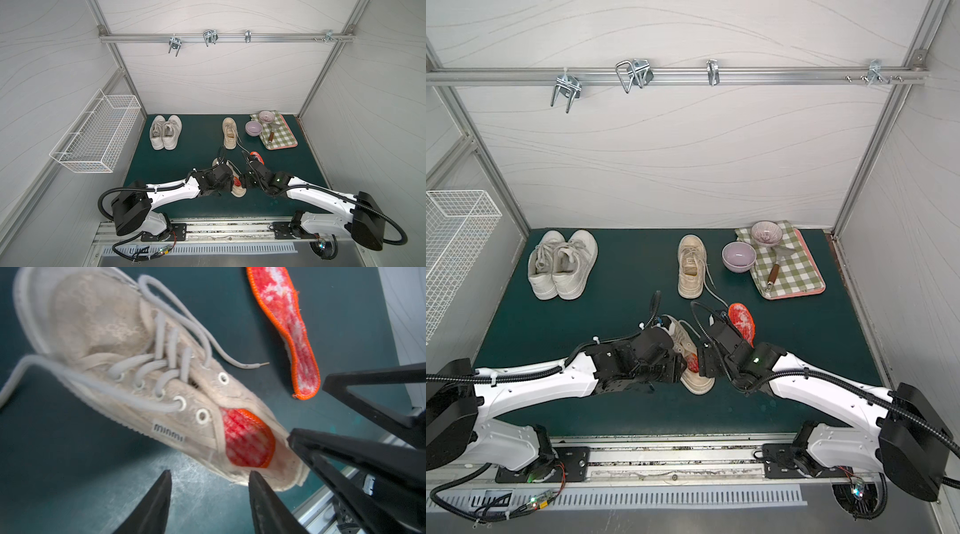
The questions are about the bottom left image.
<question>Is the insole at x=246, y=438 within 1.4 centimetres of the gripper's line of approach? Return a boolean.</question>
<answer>False</answer>
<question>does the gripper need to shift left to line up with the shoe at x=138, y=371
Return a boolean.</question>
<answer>True</answer>
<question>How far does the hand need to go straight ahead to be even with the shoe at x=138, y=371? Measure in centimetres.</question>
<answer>3.1 centimetres ahead.</answer>
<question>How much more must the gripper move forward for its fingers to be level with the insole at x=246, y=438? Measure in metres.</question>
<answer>Still 0.030 metres.</answer>
